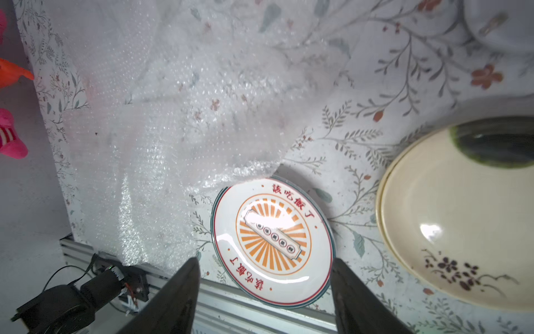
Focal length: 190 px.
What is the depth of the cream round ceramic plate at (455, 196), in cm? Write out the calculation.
Actual size ≈ 14.5 cm
Edges: (455, 126), (455, 296)
Size in the image = 296 - 126 = 170 px
Depth = focal length * actual size / size in the image = 190 * 14.5 / 170 = 16.2 cm
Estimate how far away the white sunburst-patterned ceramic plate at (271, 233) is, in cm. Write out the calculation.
Actual size ≈ 17.8 cm
Edges: (257, 180), (291, 307)
Size in the image = sqrt((291 - 257)^2 + (307 - 180)^2) = 131 px
Depth = focal length * actual size / size in the image = 190 * 17.8 / 131 = 25.8 cm
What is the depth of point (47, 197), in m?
0.573
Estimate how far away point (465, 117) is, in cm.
16.5
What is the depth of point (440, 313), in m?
0.198
